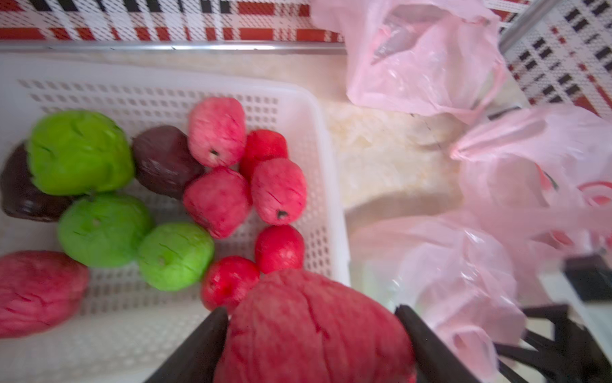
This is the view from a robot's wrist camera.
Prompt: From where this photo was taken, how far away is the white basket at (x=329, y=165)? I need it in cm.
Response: 25.3 centimeters from the camera.

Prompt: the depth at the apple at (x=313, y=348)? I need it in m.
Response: Approximately 0.066 meters.

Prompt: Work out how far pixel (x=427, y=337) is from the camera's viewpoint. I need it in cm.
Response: About 7.3 centimeters.

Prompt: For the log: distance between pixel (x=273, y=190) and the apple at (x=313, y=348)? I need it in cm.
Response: Close to 18.0 centimeters.

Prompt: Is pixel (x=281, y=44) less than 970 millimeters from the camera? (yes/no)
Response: yes

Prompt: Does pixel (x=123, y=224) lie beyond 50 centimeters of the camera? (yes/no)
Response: no

